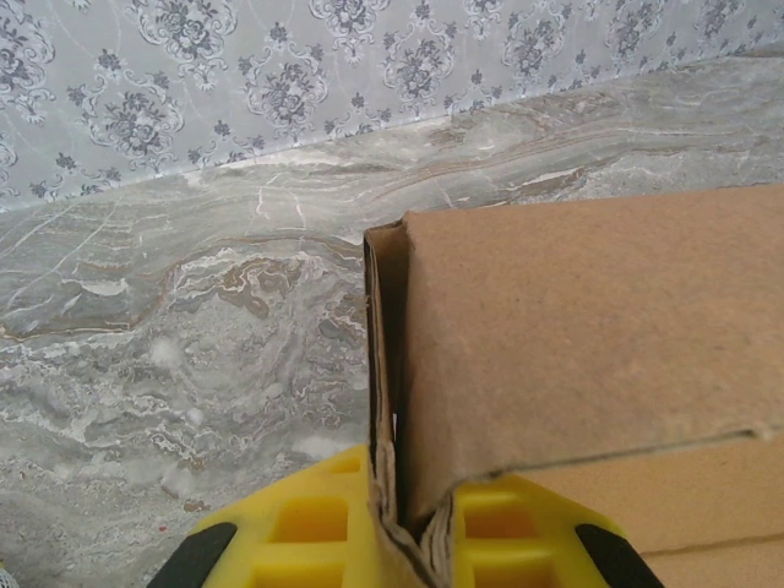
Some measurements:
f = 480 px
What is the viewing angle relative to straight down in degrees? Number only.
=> 40
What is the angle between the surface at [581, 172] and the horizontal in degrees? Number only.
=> 0
